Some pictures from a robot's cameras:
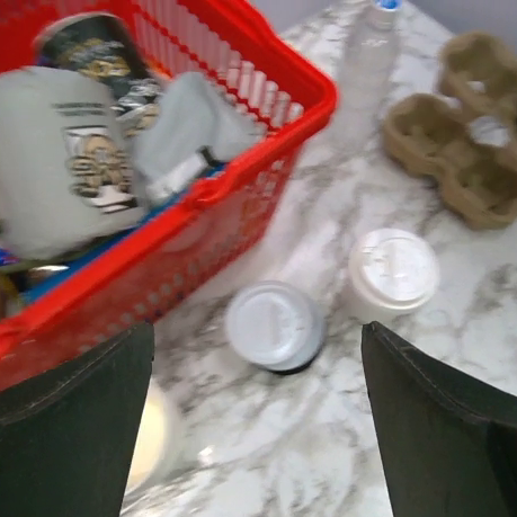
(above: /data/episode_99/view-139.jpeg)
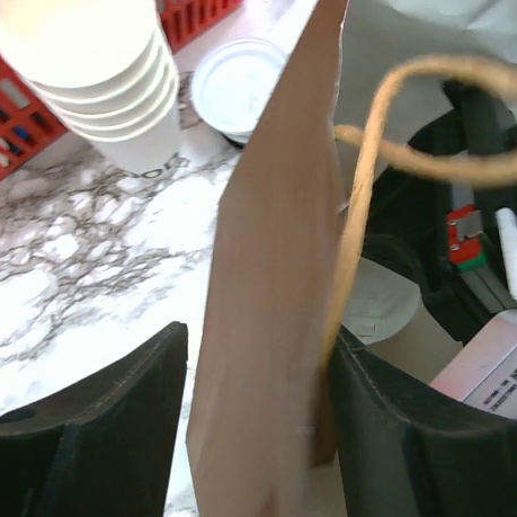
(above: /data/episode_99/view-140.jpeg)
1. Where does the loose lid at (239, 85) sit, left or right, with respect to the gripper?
left
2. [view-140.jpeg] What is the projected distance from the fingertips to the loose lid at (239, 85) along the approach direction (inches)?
12 inches
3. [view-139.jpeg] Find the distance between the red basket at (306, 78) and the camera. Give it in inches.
14 inches
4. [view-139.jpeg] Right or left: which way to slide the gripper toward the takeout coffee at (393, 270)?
right
